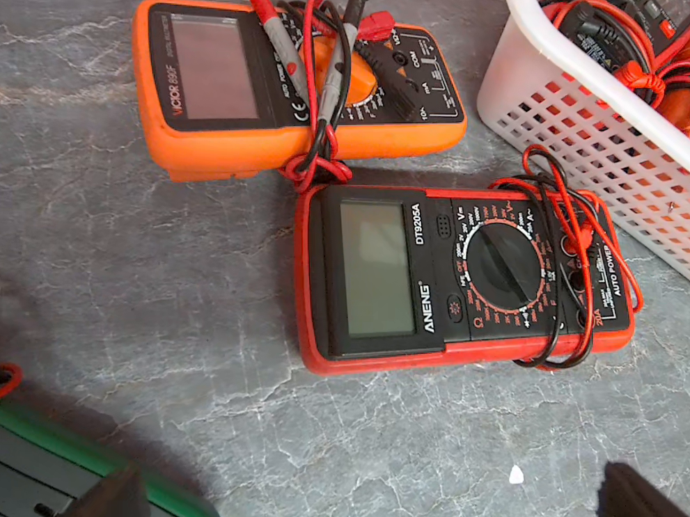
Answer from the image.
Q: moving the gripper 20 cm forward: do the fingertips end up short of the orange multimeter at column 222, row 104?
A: no
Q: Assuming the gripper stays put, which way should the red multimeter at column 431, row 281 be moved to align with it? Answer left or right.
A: left
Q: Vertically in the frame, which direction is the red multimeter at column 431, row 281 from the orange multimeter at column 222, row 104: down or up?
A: down
